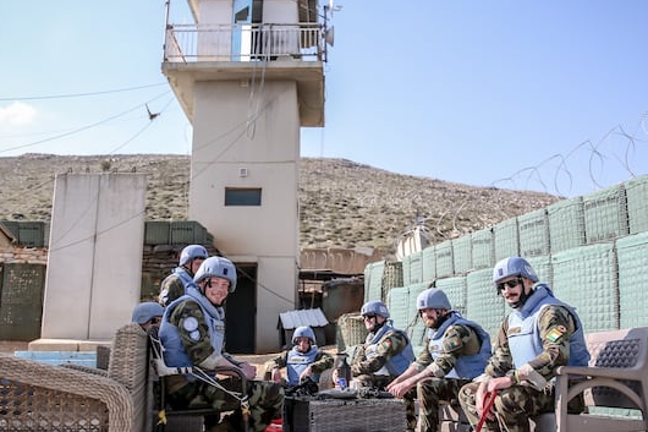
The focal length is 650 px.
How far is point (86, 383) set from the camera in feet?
11.2

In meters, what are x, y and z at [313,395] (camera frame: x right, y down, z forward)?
(-0.07, 1.27, 4.61)

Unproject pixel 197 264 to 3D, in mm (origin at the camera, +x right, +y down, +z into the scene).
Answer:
(-1358, 527, 7074)

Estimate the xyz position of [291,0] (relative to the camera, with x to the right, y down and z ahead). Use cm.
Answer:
(-92, -615, 1880)

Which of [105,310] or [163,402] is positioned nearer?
[163,402]

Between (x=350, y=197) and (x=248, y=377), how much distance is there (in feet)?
157

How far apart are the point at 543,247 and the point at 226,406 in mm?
5016

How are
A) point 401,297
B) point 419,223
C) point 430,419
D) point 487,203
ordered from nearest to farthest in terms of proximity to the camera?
point 430,419, point 401,297, point 419,223, point 487,203

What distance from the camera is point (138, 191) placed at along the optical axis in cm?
1468

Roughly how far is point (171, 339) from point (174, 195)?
4552cm

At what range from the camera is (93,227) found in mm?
14456

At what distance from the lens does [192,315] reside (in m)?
4.43

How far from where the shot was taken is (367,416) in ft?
13.7

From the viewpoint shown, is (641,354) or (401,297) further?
(401,297)

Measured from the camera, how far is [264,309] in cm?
1751

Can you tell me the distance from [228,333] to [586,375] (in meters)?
15.4

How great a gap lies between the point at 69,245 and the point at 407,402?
1052cm

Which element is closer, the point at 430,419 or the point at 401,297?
the point at 430,419

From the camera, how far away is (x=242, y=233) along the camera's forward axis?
1770cm

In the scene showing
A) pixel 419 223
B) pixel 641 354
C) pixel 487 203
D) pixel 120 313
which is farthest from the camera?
pixel 487 203

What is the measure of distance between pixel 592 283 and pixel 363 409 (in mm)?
3415

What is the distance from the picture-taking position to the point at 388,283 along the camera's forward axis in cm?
1330

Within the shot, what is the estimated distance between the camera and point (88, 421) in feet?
11.4
